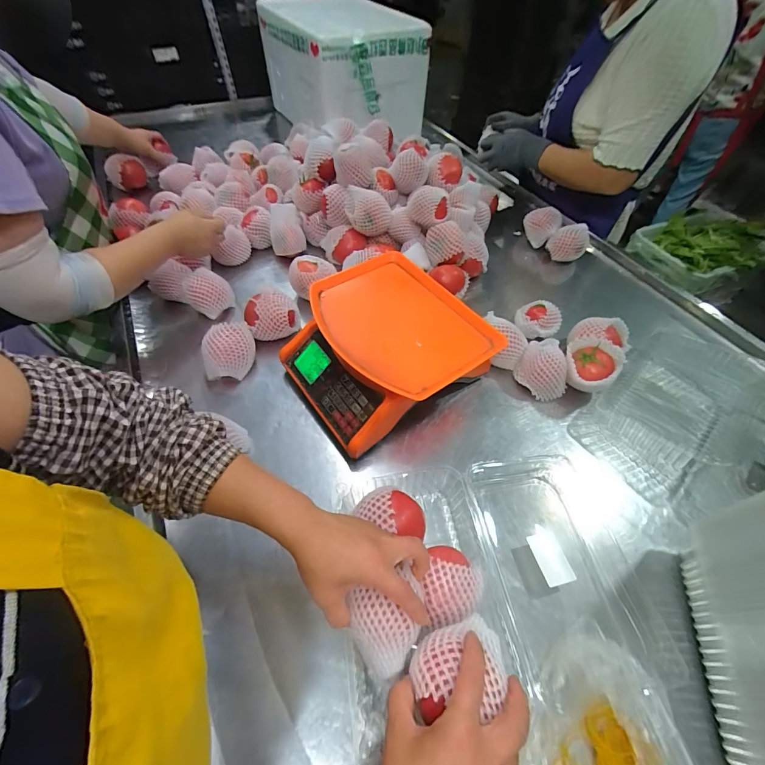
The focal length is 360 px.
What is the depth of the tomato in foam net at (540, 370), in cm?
62.5
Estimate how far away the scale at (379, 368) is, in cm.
60.1
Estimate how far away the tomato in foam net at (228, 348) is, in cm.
63.3
